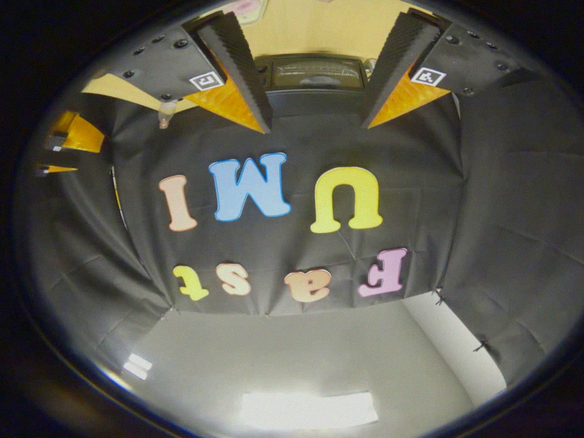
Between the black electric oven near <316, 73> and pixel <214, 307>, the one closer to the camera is the black electric oven near <316, 73>.
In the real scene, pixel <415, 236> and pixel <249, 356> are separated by 247.5 cm, point to point.
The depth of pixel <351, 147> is 77.5 cm.
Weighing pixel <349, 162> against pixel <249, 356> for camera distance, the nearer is pixel <349, 162>.
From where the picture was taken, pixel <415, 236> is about 96.2 cm away.
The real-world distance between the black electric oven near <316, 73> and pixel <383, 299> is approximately 150.8 cm.
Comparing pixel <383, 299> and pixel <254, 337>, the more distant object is pixel <254, 337>.
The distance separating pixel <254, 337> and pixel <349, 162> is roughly 264.5 cm.
